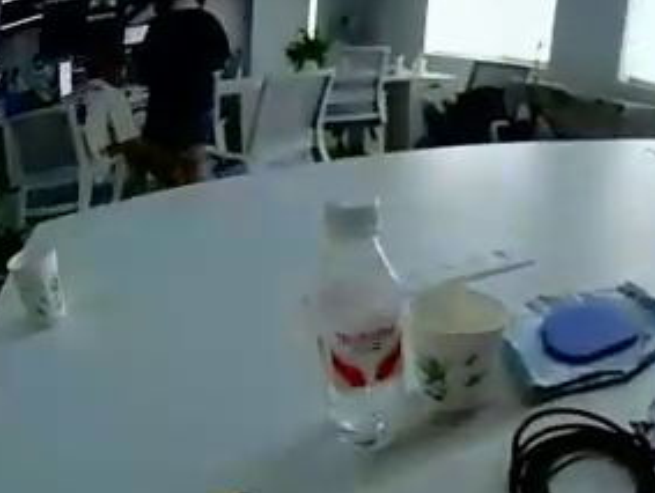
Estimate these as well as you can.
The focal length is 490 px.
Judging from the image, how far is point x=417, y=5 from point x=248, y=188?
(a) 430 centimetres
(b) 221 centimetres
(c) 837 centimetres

a

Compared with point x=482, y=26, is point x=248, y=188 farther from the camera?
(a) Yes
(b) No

b

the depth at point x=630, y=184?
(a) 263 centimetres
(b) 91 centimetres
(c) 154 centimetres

b

